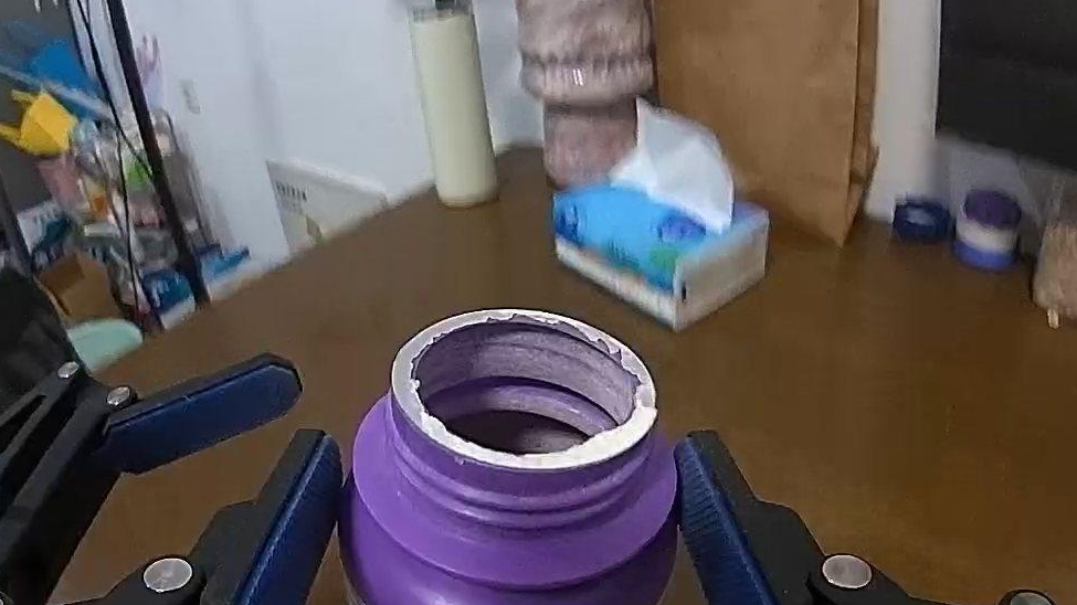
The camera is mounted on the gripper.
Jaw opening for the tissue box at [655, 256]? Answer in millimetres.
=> about 77 millimetres
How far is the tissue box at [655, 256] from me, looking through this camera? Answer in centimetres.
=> about 44.4 centimetres
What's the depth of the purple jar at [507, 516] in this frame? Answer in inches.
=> about 3.6 inches
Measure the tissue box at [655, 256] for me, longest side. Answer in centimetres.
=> about 16.1 centimetres
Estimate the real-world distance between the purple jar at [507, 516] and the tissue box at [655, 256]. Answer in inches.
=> about 14.5 inches
